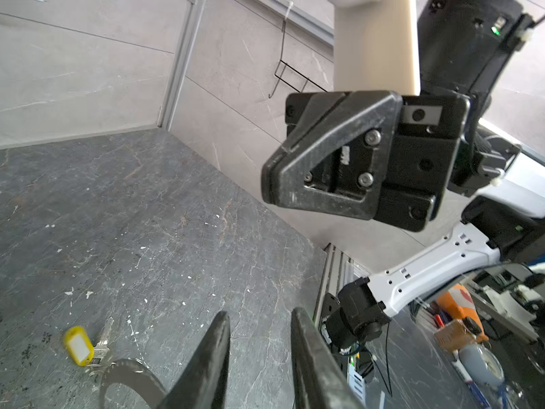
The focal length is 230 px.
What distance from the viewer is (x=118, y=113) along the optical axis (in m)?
0.643

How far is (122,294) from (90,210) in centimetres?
18.5

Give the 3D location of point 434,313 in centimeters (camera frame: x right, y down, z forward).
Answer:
(52.0, 32.6, 78.0)

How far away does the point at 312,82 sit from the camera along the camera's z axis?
0.638 meters

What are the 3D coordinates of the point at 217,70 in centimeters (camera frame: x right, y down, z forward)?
(-17.9, -40.8, 71.5)

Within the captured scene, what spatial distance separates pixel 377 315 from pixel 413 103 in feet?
1.311

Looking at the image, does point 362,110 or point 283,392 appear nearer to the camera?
point 362,110

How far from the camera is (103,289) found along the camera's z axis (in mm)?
352

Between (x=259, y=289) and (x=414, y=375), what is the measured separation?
0.402 m

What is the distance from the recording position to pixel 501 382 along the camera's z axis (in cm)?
62.0

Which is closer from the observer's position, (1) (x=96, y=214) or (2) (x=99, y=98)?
(1) (x=96, y=214)

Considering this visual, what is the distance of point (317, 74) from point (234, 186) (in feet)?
1.298

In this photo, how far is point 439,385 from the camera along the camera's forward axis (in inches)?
22.71

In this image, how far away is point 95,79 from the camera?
0.535 metres

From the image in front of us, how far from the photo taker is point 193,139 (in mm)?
835

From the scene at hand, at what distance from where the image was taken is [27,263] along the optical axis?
1.063ft

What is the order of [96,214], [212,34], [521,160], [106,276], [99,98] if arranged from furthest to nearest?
1. [212,34]
2. [99,98]
3. [96,214]
4. [106,276]
5. [521,160]
